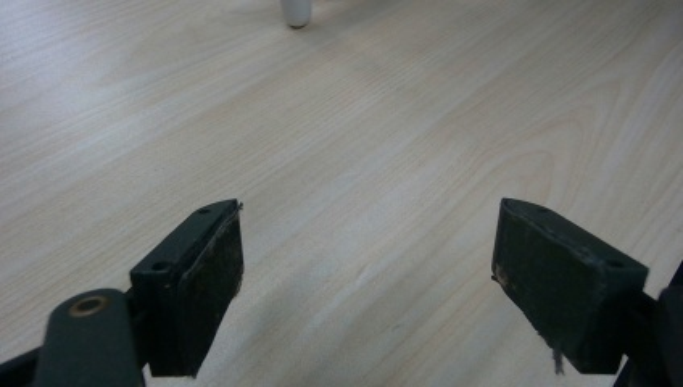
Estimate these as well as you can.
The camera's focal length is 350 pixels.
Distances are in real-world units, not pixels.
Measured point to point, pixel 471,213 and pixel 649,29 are 200 mm apart.
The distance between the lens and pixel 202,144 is 159 mm.
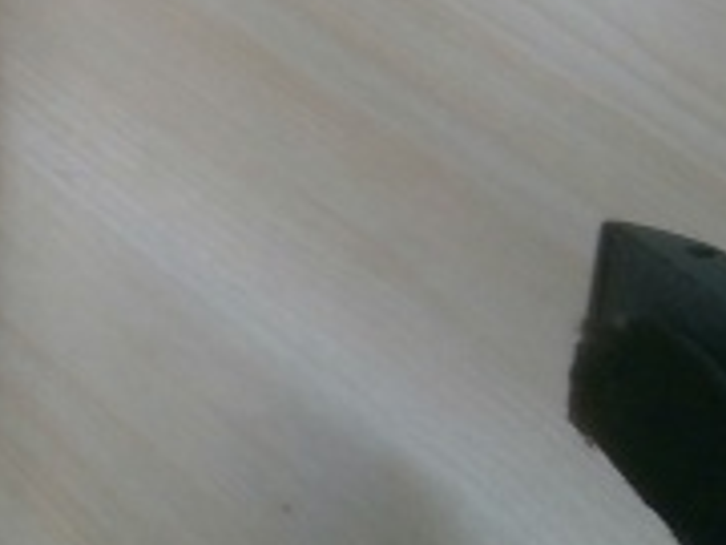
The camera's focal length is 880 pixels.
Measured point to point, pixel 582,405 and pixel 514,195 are 68 mm apart.
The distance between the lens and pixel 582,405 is 112 mm.
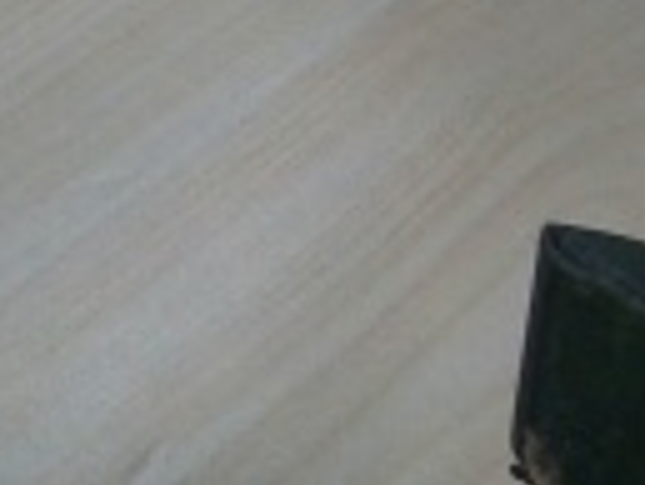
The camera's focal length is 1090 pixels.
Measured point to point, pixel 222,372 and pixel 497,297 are 41 mm apart.
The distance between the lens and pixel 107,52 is 169 mm.
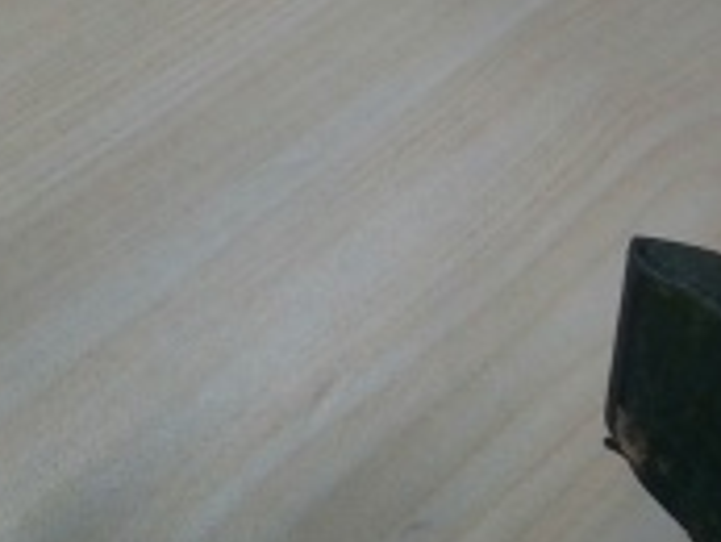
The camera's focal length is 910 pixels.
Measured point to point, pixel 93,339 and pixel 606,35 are 117 mm apart.
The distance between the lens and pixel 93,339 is 136 mm.
